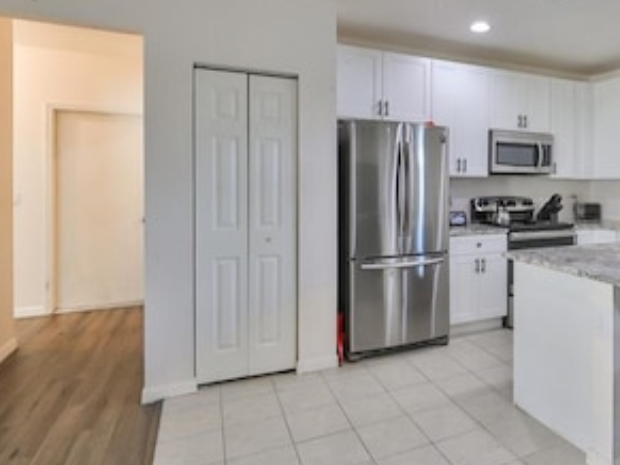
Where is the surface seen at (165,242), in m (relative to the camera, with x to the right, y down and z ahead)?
(-0.80, 0.02, 3.24)

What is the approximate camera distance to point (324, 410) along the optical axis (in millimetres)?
2975

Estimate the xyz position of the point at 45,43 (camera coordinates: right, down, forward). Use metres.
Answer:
(-2.28, -1.79, 4.87)

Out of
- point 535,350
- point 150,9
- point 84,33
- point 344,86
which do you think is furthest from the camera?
point 84,33

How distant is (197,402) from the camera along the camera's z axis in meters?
3.27

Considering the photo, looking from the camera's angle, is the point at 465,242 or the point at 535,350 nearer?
the point at 535,350

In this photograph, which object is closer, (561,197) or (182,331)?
(182,331)

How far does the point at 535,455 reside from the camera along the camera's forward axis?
2223mm

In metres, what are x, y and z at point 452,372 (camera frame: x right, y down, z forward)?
(1.06, 0.98, 3.28)

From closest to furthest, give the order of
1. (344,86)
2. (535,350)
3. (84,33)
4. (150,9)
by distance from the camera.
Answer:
(535,350) → (150,9) → (344,86) → (84,33)

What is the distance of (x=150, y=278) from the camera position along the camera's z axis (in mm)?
3274

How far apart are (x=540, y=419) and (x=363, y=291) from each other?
60.0 inches

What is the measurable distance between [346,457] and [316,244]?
1430 millimetres

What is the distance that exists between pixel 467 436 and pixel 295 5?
115 inches

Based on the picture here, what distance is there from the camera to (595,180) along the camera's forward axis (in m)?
4.62

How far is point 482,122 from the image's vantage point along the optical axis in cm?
402

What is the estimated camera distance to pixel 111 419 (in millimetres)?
3158

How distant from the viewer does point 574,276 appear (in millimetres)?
2109

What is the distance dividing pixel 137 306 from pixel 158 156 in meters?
2.79

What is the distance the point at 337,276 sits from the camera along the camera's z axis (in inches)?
144

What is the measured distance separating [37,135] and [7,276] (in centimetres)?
155

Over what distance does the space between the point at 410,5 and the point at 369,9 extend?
329 millimetres

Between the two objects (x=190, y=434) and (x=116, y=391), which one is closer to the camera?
(x=190, y=434)
